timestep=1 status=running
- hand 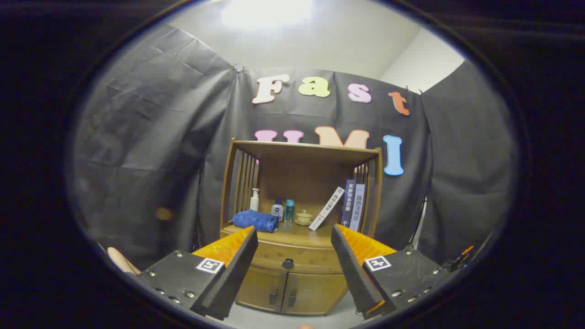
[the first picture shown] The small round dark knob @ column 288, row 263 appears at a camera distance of 392 mm.
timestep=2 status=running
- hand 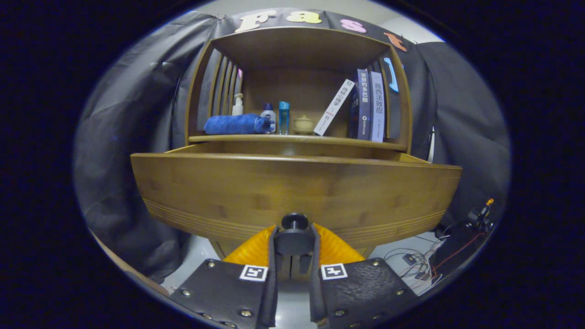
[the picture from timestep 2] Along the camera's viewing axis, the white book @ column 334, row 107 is 432 mm out.
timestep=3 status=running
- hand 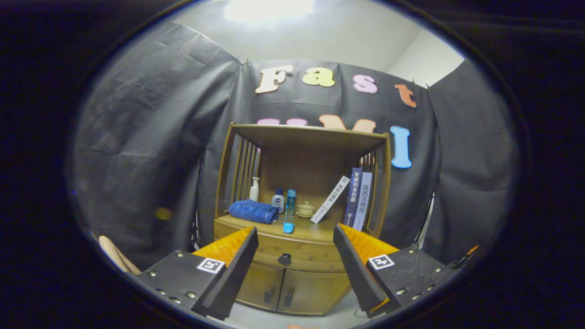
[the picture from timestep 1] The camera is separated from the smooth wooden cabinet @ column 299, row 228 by 649 mm.
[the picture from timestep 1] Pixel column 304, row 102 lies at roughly 1013 mm from the camera.
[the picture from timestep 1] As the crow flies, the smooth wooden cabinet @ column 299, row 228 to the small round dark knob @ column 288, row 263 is 263 mm.
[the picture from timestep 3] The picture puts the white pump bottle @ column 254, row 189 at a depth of 715 mm.
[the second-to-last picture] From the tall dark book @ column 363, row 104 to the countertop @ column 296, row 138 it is 261 mm.
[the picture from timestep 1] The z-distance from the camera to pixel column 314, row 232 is 605 mm.
